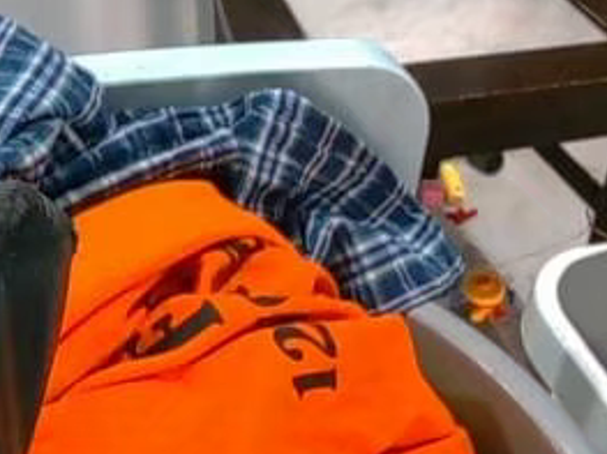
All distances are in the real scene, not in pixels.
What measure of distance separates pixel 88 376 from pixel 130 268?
34mm

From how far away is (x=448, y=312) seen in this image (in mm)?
369

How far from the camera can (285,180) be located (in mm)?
371

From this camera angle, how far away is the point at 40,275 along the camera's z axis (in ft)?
0.304

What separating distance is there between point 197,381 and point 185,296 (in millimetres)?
26

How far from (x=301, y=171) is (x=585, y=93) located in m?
0.512

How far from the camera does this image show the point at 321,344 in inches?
10.87

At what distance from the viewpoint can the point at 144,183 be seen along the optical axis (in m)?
0.330

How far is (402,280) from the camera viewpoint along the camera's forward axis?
366 mm

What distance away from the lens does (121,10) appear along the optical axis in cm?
113.6

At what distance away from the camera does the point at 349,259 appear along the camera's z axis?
36.5cm

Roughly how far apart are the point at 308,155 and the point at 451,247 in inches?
2.90

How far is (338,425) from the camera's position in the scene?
10.89 inches

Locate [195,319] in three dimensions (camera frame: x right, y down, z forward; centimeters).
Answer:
(-3.0, 2.6, 26.1)

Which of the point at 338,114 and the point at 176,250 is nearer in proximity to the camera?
the point at 176,250

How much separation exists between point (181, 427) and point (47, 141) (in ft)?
0.382

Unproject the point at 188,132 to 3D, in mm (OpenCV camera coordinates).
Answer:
(-44, -37, 357)

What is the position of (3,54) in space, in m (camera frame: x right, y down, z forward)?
(-0.108, -0.063, 0.334)

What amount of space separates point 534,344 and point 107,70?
356 millimetres
